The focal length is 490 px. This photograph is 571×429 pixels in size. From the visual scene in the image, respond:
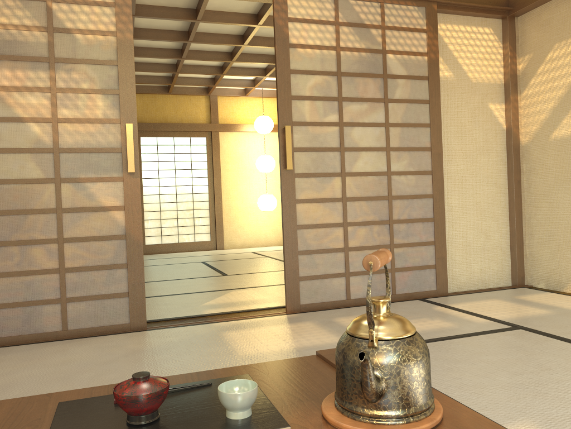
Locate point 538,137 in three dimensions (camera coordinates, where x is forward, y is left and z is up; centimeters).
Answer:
(396, -202, 62)

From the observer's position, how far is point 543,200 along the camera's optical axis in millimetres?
3935

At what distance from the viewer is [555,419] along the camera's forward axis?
1.60m

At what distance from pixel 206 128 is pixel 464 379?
7.86 metres

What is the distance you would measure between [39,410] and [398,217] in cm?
306

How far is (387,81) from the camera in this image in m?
3.67

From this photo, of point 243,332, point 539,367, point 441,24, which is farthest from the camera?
point 441,24

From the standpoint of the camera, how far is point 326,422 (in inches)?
34.6

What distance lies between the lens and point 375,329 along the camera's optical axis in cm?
86

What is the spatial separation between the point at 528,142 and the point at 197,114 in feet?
21.2

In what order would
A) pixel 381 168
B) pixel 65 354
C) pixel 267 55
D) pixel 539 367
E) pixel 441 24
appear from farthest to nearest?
pixel 267 55
pixel 441 24
pixel 381 168
pixel 65 354
pixel 539 367

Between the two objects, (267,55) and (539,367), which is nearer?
(539,367)

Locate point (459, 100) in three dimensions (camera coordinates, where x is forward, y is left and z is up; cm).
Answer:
(400, -141, 92)

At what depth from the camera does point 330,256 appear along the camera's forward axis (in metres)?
3.53

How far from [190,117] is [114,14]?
6.17 m

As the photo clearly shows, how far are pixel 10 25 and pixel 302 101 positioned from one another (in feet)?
6.06

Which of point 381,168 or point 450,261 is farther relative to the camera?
point 450,261

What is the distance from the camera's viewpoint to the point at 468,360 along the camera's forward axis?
2.24m

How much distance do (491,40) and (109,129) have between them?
123 inches

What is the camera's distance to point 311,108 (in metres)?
3.49

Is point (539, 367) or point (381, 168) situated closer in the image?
point (539, 367)

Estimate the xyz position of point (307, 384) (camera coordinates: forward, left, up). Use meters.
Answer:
(1.07, -0.05, -0.37)

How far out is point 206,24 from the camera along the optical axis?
612cm
